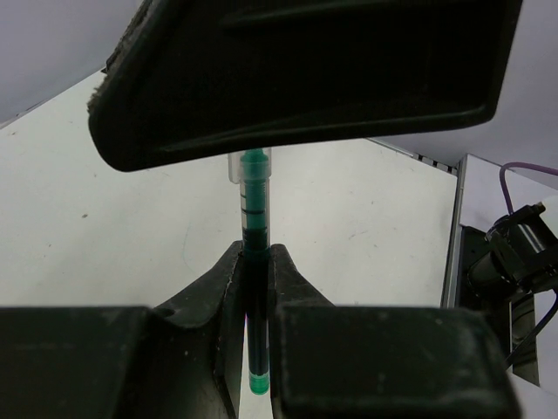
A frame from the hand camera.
Query: what depth is the point at (140, 137) at
Roughly is fine.
Result: Estimated at 68mm.
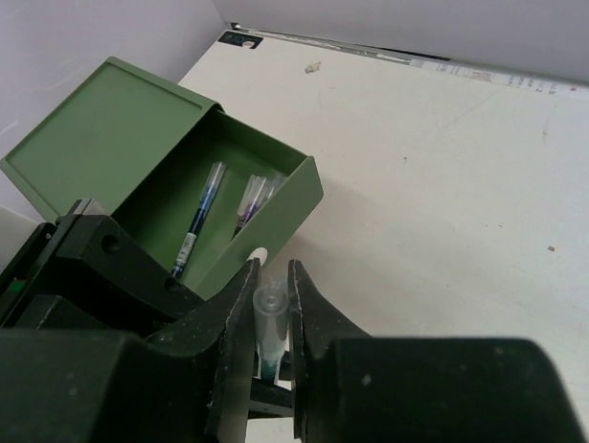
Query: what depth is the point at (146, 289) at
Roughly is fine.
Result: Estimated at 147mm.
